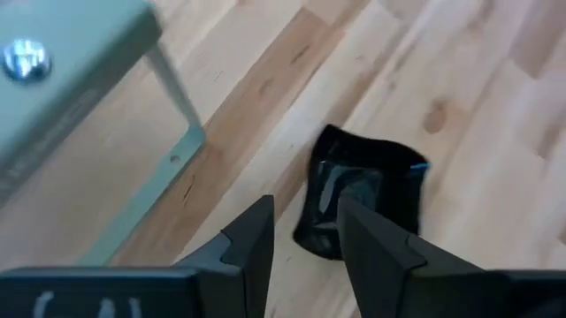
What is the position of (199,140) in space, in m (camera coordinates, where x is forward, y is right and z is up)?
(0.211, -0.063, 0.015)

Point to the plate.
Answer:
(367, 191)

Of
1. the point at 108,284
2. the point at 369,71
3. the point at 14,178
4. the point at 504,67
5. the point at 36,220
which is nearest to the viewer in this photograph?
the point at 108,284

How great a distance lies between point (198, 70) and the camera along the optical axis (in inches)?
8.70

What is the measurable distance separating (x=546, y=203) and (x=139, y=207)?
0.348 metres

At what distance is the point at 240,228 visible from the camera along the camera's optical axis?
0.075m

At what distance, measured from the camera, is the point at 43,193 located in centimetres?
19.2

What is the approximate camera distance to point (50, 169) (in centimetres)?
19.4

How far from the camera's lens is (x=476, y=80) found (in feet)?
0.869

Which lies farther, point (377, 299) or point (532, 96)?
point (532, 96)

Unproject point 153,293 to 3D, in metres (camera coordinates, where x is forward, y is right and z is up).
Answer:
(0.035, -0.016, -0.016)

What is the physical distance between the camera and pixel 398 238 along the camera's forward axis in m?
0.072

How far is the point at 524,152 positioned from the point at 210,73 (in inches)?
11.46

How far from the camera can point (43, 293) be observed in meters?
0.034

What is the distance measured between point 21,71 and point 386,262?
0.092 metres

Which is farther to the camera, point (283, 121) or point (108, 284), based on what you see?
point (283, 121)

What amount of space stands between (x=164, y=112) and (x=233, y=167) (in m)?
0.066

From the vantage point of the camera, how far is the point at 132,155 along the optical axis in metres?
0.205

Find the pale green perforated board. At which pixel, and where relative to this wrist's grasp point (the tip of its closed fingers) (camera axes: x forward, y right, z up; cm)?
(72, 61), offset (-4.7, -5.7, 4.1)
